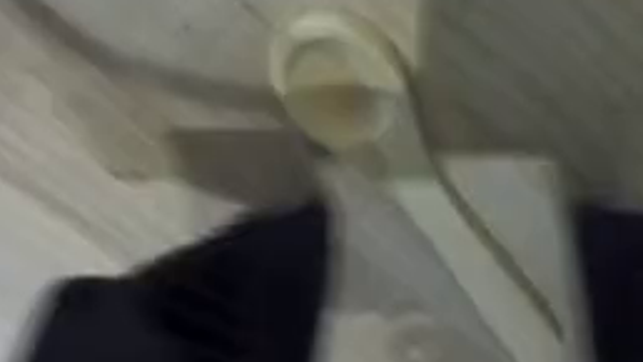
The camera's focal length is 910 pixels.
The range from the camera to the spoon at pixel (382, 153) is 8 in.
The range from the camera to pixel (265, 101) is 8 in.
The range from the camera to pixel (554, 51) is 7 in.
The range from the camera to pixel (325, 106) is 8 in.
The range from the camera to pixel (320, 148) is 8 in.
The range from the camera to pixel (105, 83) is 8 in.
